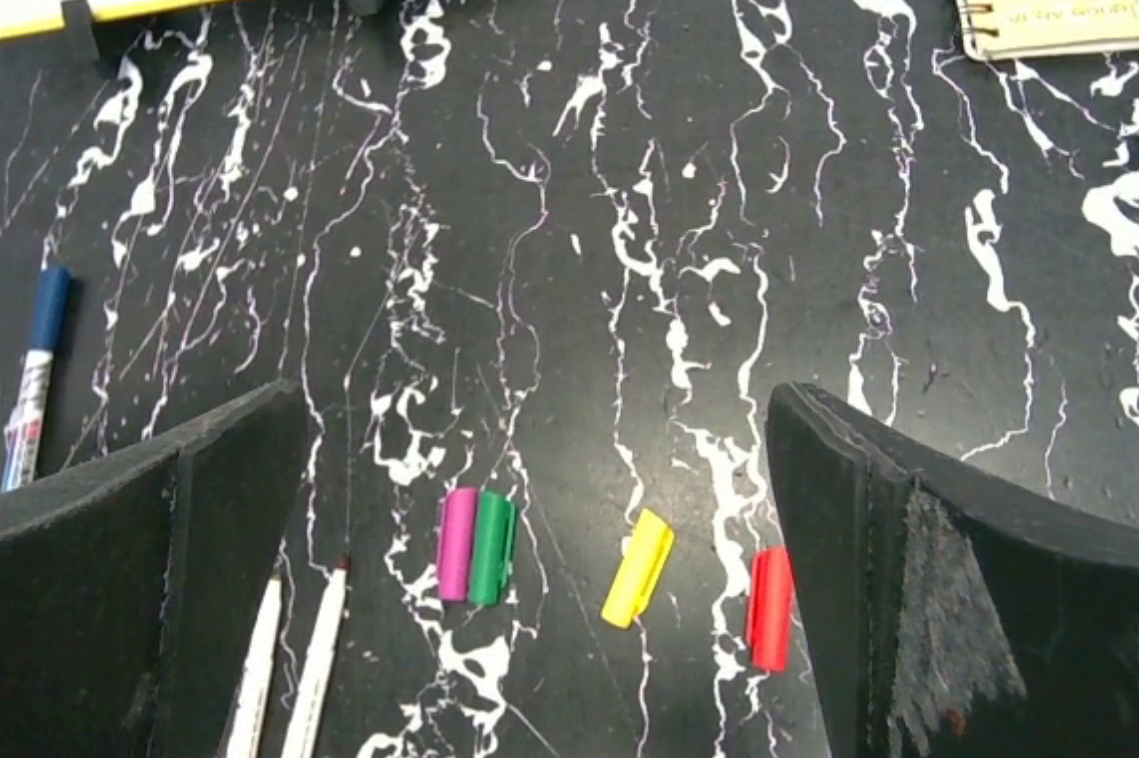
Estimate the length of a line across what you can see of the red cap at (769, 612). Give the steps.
True span ≈ 4.0 cm
Opposite edges: (765, 668), (774, 549)
Span in pixels = sqrt((774 - 765)^2 + (668 - 549)^2) = 119 px
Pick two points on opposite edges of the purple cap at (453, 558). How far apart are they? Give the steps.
True span ≈ 4.1 cm
Opposite edges: (449, 600), (461, 489)
Span in pixels = sqrt((461 - 449)^2 + (600 - 489)^2) = 112 px
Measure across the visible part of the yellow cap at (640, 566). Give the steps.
True span ≈ 4.0 cm
Opposite edges: (617, 624), (660, 519)
Span in pixels = sqrt((660 - 617)^2 + (624 - 519)^2) = 113 px
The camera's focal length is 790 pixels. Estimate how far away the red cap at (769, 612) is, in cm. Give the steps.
Depth = focal length * true span / span in pixels = 790 * 4.0 / 119 = 26.6 cm
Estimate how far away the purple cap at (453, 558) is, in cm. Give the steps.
Depth = focal length * true span / span in pixels = 790 * 4.1 / 112 = 28.9 cm
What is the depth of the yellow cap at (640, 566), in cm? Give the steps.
Depth = focal length * true span / span in pixels = 790 * 4.0 / 113 = 28.0 cm
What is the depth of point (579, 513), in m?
0.305
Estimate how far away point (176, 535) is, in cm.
9.7
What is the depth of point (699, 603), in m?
0.288
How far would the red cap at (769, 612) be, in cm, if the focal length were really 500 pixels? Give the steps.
Depth = focal length * true span / span in pixels = 500 * 4.0 / 119 = 16.8 cm
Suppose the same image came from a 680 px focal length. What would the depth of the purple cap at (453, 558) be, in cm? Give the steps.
Depth = focal length * true span / span in pixels = 680 * 4.1 / 112 = 24.9 cm
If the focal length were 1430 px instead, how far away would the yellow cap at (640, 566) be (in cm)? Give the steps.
Depth = focal length * true span / span in pixels = 1430 * 4.0 / 113 = 50.6 cm
